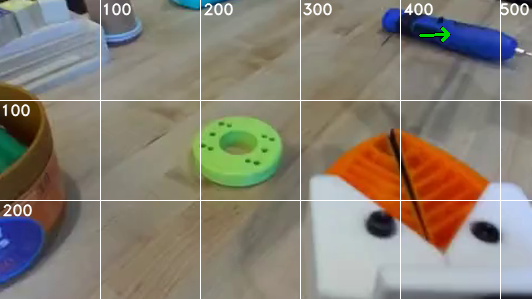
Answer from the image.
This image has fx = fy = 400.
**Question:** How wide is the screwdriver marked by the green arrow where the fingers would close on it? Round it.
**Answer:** 0.04 m.

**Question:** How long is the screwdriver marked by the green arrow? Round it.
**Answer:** 0.24 m.

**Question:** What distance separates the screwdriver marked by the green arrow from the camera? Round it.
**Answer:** 0.62 m.

